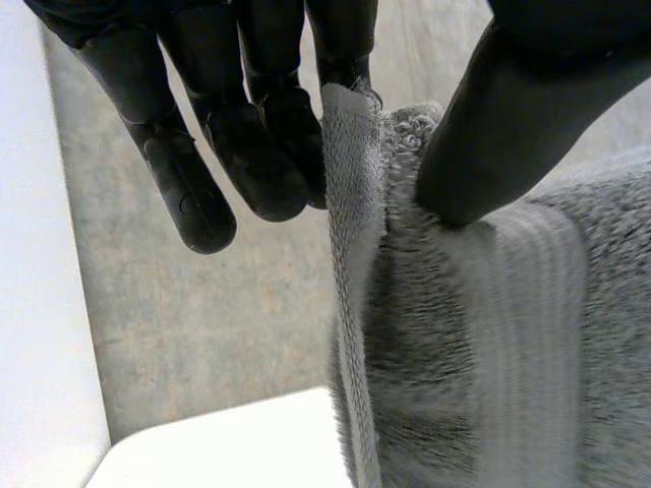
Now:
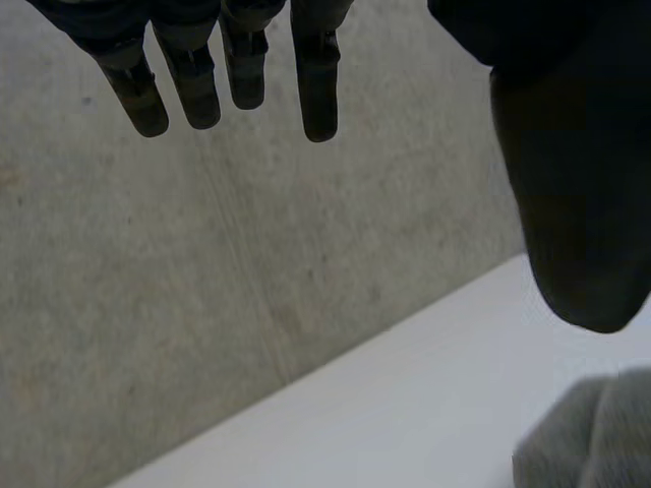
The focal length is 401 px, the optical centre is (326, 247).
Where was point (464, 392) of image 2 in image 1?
out of view
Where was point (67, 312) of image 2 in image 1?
[302, 247]
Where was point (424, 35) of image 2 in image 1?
out of view
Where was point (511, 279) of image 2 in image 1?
out of view
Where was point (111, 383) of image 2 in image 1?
[322, 310]
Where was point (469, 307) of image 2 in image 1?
out of view
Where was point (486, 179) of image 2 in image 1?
out of view
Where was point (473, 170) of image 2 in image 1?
out of view
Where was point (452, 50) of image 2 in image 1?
out of view
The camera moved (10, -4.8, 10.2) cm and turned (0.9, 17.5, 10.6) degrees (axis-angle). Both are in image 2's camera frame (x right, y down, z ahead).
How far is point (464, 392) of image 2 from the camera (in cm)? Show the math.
In image 1: out of view, so can't triangulate
Depth by eye ≈ 44.9 cm
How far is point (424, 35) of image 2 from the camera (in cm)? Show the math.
In image 1: out of view, so can't triangulate
Depth by eye ≈ 86.6 cm
